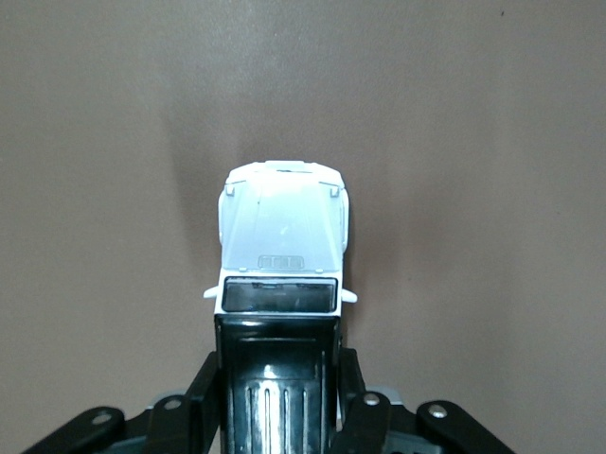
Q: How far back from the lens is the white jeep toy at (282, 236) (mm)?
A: It's roughly 130 millimeters from the lens.
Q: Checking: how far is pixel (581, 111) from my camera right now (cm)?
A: Maybe 15.3 centimeters.
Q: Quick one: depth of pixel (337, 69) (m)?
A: It's 0.152 meters away.
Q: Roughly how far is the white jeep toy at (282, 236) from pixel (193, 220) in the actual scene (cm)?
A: Somewhere around 5.5 centimeters.
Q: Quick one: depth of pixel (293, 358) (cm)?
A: Close to 12.5 centimeters.
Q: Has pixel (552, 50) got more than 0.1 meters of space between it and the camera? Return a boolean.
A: true
